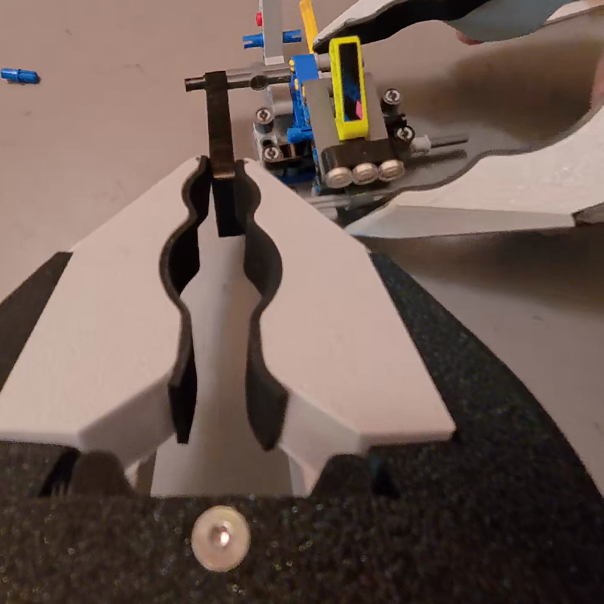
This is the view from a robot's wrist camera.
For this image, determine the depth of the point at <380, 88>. 19.7 centimetres, roughly.
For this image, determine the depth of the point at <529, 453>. 7.3 centimetres, roughly.
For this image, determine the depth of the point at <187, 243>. 10.0 centimetres, roughly.
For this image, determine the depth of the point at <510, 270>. 19.0 centimetres, roughly.
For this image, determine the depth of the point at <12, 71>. 17.8 centimetres, roughly.
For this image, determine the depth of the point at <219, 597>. 5.1 centimetres, roughly.
